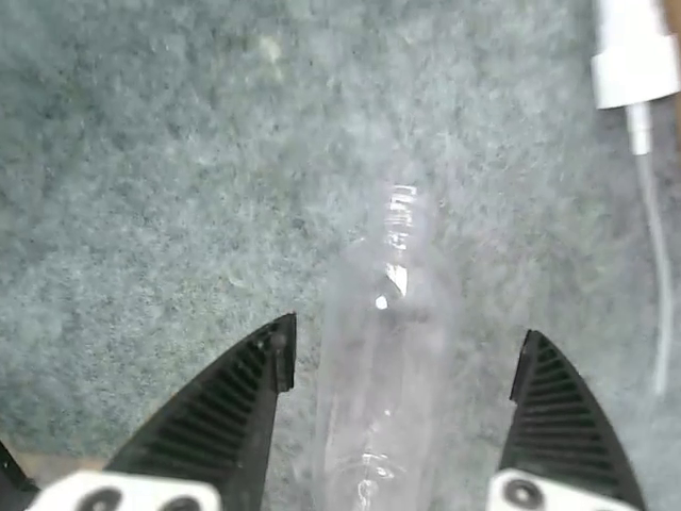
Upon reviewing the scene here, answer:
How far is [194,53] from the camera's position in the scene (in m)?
0.154

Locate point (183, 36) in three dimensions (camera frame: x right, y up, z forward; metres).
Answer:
(-0.053, 0.069, 0.152)

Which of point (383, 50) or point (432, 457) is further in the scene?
point (432, 457)

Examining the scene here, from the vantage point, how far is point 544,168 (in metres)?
0.175

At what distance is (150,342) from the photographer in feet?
0.579

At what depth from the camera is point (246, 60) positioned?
0.155 metres

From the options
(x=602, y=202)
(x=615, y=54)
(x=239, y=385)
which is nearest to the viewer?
(x=239, y=385)

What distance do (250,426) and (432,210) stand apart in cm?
10.5

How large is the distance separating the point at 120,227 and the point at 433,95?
0.116 metres

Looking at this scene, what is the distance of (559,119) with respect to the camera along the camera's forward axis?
17.1cm

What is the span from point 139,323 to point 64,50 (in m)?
0.093

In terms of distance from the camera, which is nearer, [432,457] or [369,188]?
[369,188]

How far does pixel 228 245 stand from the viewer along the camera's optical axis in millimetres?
169

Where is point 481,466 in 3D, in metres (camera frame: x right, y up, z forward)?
(0.055, -0.088, 0.202)

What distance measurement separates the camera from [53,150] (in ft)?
0.513

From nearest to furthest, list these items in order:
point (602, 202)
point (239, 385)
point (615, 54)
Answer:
point (239, 385) < point (615, 54) < point (602, 202)

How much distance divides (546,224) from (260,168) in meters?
0.107

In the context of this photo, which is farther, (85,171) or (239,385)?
(85,171)

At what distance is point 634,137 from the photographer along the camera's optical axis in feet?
0.550

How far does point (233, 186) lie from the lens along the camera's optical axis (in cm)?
16.4

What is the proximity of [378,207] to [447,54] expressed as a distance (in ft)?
0.183

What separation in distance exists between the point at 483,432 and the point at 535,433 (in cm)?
11.8

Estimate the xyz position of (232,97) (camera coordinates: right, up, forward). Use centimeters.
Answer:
(-3.9, 5.2, 15.7)
